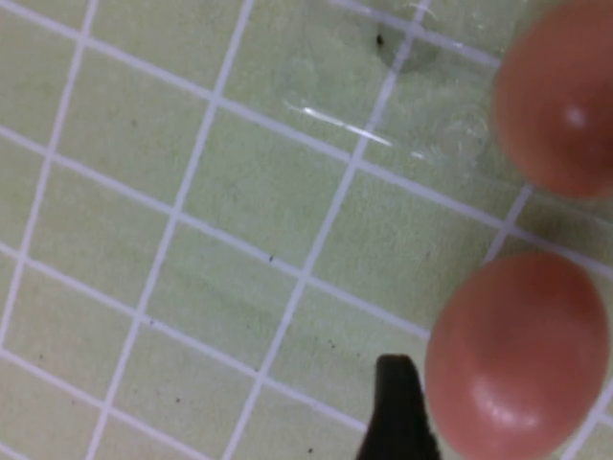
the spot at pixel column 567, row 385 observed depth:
14 cm
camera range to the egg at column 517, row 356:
15 cm
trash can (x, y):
not found
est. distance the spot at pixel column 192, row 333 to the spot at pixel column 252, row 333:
2 cm
